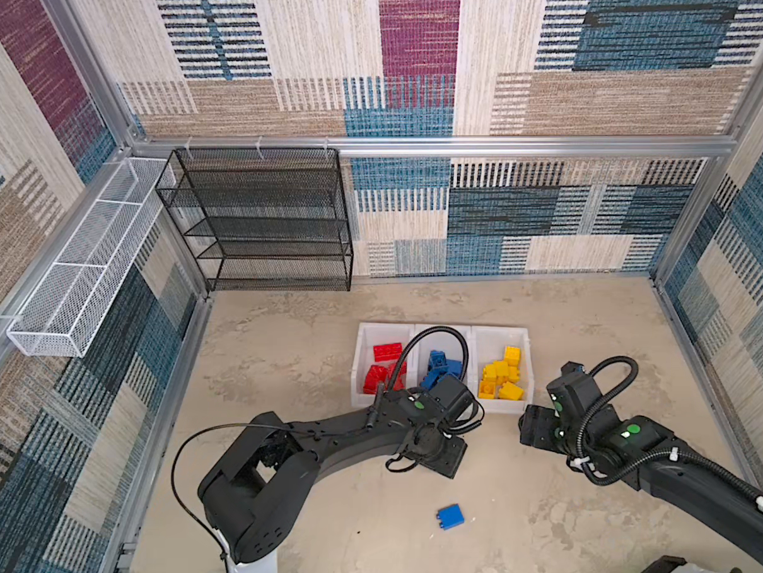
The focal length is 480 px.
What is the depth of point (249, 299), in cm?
120.3
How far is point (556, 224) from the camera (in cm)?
115.9
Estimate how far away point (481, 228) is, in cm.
115.8
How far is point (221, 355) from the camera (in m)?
1.10
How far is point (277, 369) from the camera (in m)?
1.06
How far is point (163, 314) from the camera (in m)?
1.09
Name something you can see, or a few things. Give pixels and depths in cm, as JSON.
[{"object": "black wire shelf rack", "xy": [253, 219], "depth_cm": 111.8}, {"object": "blue brick", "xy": [449, 517], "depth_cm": 85.2}]
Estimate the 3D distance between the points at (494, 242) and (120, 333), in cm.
84.2
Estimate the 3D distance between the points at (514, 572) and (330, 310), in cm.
69.2
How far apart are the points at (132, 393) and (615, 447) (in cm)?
89.4
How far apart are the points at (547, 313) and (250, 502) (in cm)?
86.4
